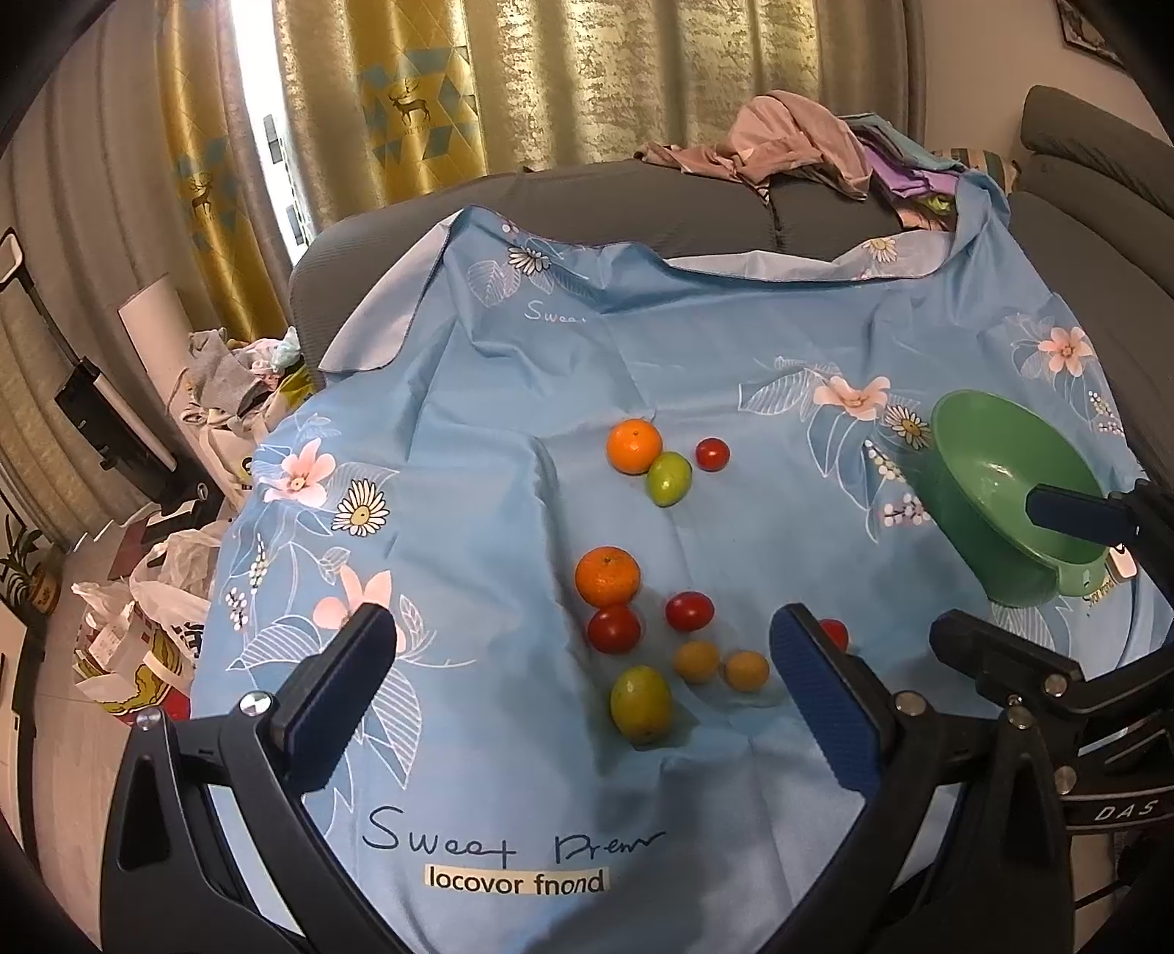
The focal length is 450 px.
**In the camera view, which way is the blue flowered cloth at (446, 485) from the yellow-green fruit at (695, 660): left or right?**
left

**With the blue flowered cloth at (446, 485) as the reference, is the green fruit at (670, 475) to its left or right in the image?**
right

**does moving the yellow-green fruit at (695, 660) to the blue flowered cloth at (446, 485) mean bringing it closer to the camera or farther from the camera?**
farther

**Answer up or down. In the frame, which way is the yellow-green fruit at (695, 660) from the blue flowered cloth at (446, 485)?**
down

